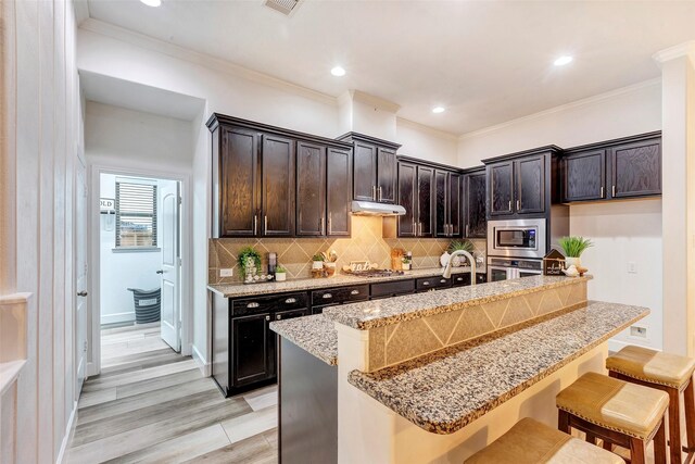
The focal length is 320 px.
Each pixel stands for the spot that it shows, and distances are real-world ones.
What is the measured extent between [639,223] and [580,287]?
7.53 ft

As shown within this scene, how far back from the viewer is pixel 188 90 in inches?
125

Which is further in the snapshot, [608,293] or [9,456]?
[608,293]

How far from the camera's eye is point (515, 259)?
14.2 ft

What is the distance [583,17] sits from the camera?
2643mm

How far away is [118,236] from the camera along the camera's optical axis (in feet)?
17.3

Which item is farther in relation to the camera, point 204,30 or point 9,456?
point 204,30

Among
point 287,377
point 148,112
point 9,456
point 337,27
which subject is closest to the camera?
point 9,456

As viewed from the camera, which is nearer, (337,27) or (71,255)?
(71,255)

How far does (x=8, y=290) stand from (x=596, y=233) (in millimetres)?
5290

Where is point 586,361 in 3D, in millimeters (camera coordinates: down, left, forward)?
(840, -1557, 2092)

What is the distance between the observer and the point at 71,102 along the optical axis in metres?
2.25

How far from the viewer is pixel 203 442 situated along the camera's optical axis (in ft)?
7.40

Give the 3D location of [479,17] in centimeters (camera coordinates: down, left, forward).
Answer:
(-176, -109, 265)

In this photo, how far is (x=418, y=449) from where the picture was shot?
120cm

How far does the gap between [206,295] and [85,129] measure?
204 cm

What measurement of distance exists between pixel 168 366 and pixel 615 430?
385 cm

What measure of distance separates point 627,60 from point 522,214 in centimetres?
188

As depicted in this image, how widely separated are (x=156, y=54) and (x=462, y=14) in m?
2.76

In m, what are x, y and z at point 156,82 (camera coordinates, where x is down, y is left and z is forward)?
(-1.41, 1.79, 3.02)

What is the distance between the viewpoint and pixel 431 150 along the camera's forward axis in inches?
212

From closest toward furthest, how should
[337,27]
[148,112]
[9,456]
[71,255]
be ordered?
[9,456] < [71,255] < [337,27] < [148,112]

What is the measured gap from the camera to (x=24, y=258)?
1.23 m
